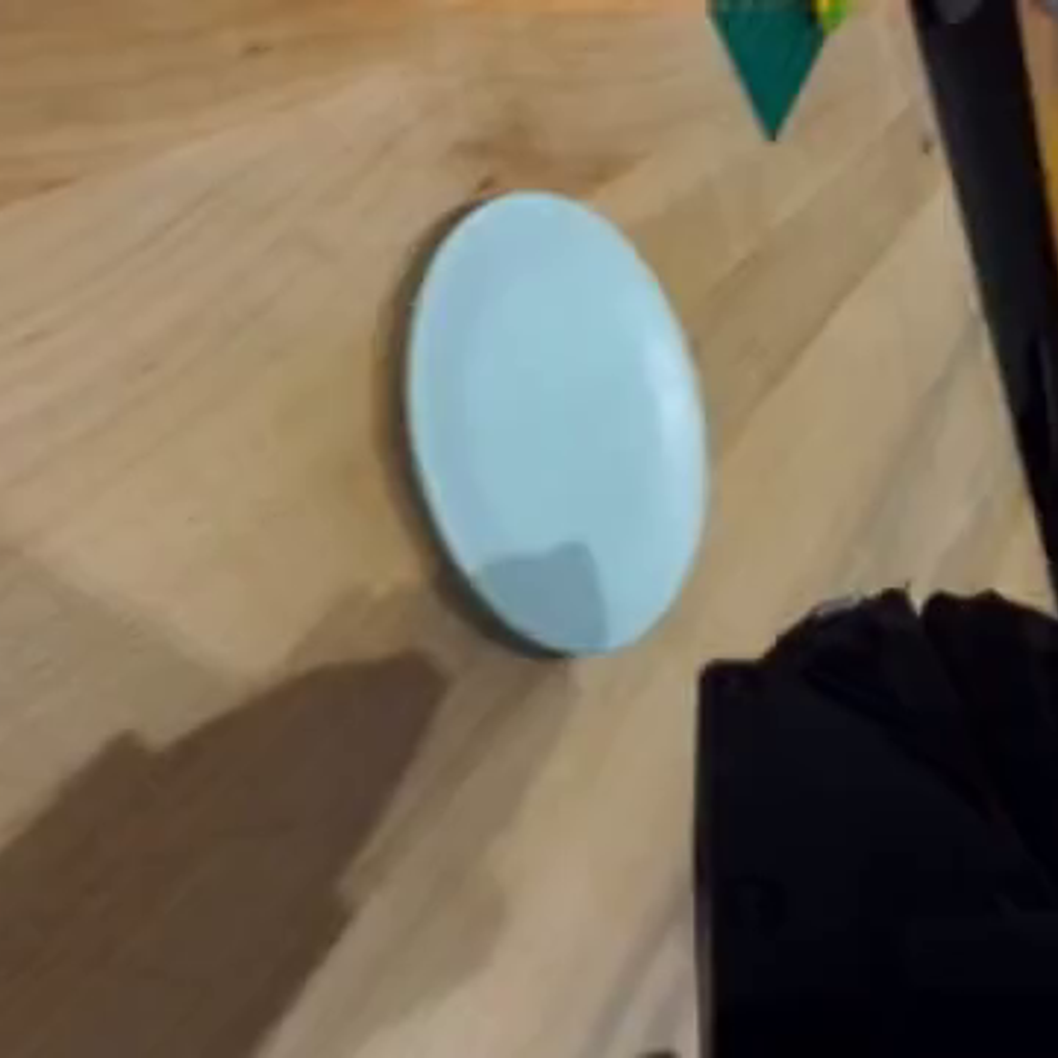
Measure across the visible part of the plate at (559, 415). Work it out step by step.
True span ~ 11.4 cm
Edge pixels: (549, 195), (549, 656)
Apparent span = 656 - 195 = 461 px
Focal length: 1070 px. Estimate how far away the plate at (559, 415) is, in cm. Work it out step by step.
Distance = focal length * true span / apparent span = 1070 * 11.4 / 461 = 26.5 cm
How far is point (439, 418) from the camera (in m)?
0.229
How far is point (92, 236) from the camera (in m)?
0.175
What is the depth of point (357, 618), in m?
0.214
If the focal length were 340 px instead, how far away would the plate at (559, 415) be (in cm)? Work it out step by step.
Distance = focal length * true span / apparent span = 340 * 11.4 / 461 = 8.4 cm
